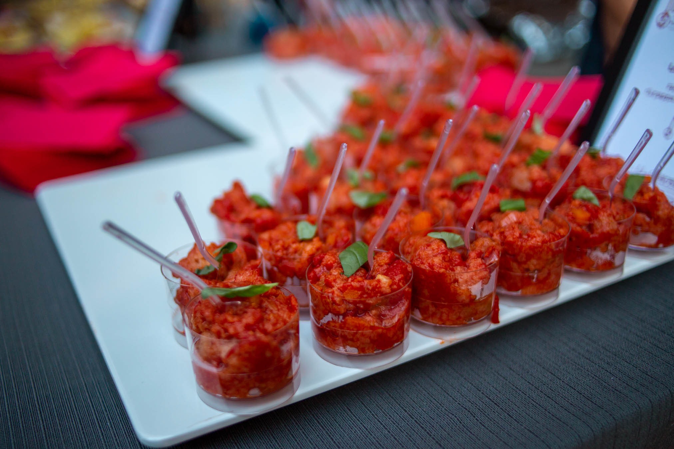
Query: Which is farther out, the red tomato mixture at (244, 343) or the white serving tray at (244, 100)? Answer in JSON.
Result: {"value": "white serving tray"}
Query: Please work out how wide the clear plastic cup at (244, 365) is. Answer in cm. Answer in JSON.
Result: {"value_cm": 5.6}
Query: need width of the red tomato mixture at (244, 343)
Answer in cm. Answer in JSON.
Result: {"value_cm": 5.9}
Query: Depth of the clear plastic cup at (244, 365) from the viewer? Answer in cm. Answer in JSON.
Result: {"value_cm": 37.6}
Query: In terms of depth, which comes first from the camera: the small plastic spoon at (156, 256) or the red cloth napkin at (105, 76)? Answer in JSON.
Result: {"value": "small plastic spoon"}
